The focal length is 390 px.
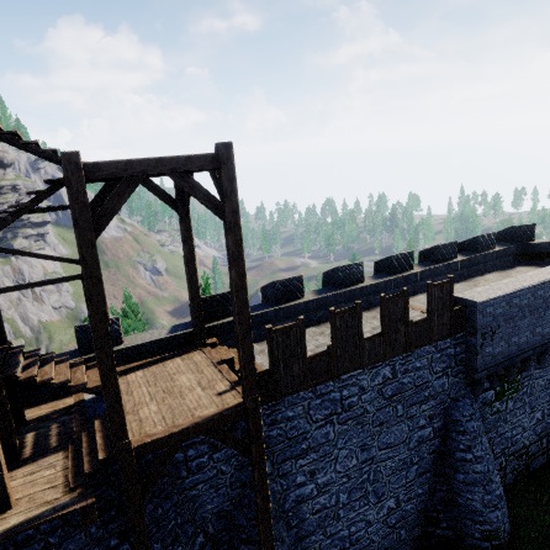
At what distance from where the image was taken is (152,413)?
9490 millimetres

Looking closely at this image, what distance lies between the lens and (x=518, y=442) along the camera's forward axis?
17692mm

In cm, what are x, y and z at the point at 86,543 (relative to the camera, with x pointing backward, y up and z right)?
(-850, -568, -402)

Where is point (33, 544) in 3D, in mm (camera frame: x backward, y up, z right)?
(-7896, -5345, -4815)

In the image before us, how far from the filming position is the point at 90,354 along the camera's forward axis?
1212 centimetres

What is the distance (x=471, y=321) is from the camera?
47.2ft

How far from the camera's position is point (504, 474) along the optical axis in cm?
1765

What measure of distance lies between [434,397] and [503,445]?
531 cm

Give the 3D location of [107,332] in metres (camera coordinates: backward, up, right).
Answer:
(-7.57, -1.11, -3.26)

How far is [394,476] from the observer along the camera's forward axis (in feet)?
46.9

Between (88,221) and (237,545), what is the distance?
9.67 metres

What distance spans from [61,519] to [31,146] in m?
7.90

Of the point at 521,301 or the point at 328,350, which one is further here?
the point at 521,301

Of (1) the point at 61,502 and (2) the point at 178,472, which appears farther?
(2) the point at 178,472

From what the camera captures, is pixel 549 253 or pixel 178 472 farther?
pixel 549 253

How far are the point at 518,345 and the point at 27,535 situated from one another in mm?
16231

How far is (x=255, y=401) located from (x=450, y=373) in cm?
857

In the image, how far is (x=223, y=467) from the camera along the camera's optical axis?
10.9 metres

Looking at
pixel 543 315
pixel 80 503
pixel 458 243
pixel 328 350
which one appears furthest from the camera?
pixel 458 243

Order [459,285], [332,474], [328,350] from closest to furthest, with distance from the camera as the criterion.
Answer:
[328,350]
[332,474]
[459,285]

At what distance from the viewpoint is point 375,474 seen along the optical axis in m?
13.8

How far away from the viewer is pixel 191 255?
1208cm

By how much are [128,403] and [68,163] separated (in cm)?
616
